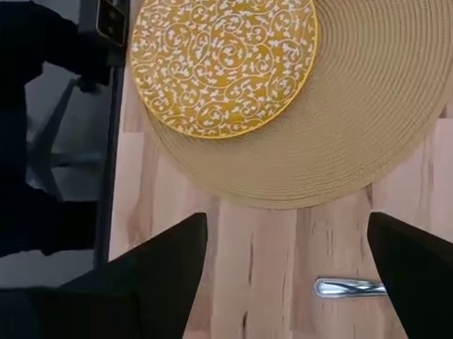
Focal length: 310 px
Measured along the approach axis, the fingertips are short of the silver utensil handle near (349, 288) by 6 inches.
To be in line with the silver utensil handle near (349, 288), the fingertips should slide 3 inches right.
